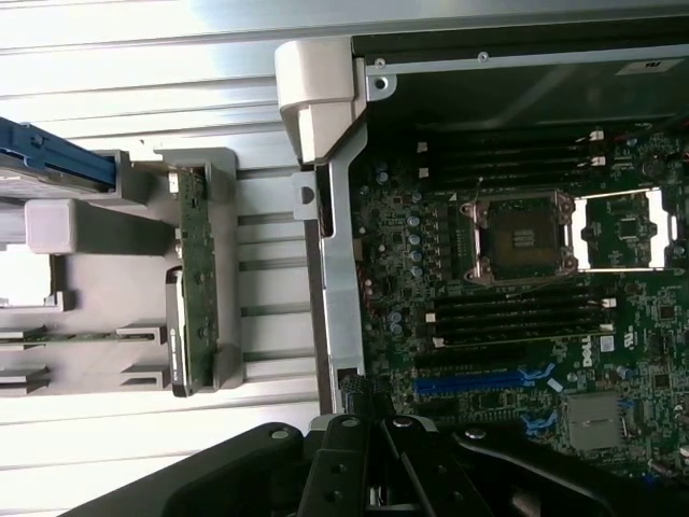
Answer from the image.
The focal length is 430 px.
(1) What is the 3D position of the CPU socket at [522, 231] relative to the camera, given as x, y, z in millimetres with axes x right, y down, z forward?
Solution: 149, -27, 352
